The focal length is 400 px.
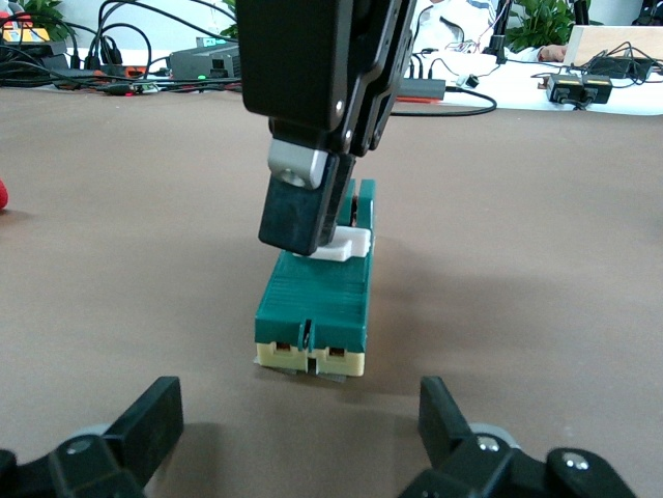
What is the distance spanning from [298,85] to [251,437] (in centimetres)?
12.0

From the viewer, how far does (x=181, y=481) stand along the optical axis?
12.9 cm

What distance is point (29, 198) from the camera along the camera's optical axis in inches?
12.20

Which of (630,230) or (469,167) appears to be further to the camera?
(469,167)

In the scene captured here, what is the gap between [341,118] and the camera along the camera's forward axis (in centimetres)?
13.3

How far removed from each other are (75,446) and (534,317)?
19.2 centimetres

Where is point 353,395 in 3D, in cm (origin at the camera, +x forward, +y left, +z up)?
(15.8, -0.8, -5.6)

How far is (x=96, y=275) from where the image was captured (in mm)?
225

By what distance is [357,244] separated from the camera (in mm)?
178

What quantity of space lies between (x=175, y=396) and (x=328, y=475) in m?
0.062

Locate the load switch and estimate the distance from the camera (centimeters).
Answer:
(316, 295), 16.7 centimeters

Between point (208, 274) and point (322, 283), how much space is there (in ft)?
0.282

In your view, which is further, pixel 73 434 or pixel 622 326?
pixel 622 326

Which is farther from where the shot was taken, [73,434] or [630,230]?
[630,230]

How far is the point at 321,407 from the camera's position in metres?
0.153

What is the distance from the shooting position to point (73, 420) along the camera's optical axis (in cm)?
14.7

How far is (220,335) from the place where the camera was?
7.31 inches

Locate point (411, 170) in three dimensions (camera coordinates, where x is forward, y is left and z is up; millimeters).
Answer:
(368, -71, 76)
